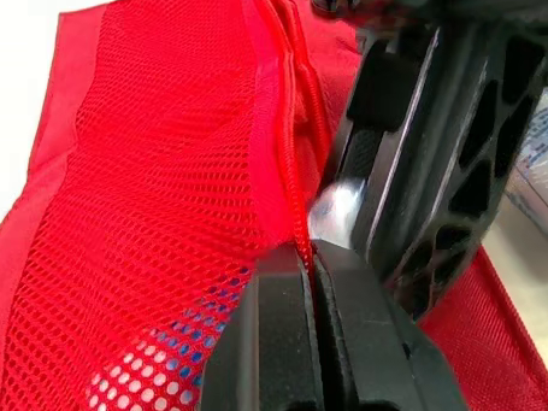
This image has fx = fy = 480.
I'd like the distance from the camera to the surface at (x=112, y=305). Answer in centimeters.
13.3 cm

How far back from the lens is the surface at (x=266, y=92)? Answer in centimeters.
16.2 cm

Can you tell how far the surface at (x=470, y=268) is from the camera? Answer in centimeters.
13.6 cm

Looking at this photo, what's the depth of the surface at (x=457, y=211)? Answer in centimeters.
10.4 cm

